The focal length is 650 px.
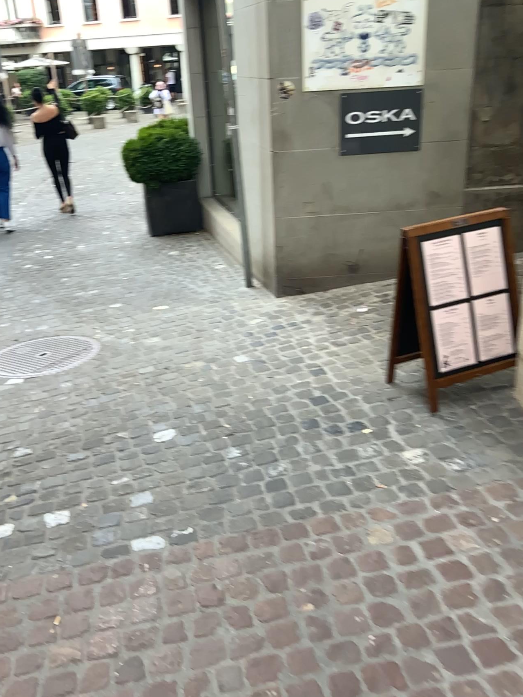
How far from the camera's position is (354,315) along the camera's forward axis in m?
4.36

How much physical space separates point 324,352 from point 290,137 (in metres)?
1.65

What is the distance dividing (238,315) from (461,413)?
6.58 ft

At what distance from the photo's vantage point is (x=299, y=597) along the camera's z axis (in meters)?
2.04

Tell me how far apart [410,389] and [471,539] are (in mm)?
1124

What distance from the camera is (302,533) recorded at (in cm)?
234

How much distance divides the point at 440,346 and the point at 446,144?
2158 mm

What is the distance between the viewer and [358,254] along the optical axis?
4.88 meters

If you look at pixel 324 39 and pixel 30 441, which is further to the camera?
pixel 324 39

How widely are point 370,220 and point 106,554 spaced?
3.25 m

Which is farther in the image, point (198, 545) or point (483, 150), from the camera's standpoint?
point (483, 150)

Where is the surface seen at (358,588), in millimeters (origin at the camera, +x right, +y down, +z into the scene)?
(302, 751, 2055)

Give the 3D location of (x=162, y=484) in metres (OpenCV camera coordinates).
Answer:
(-0.41, 0.56, 2.71)

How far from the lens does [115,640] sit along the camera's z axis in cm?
194

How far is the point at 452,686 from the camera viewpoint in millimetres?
1693

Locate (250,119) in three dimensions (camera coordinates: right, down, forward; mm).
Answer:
(-78, -1656, 4699)

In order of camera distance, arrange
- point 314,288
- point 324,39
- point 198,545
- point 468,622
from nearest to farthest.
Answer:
point 468,622
point 198,545
point 324,39
point 314,288

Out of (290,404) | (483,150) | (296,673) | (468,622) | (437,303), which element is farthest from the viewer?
(483,150)

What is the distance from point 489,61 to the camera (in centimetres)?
428

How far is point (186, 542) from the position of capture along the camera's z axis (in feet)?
7.71

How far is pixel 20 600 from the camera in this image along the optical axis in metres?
2.14

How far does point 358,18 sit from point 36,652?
4.00m

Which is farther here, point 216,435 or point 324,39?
point 324,39
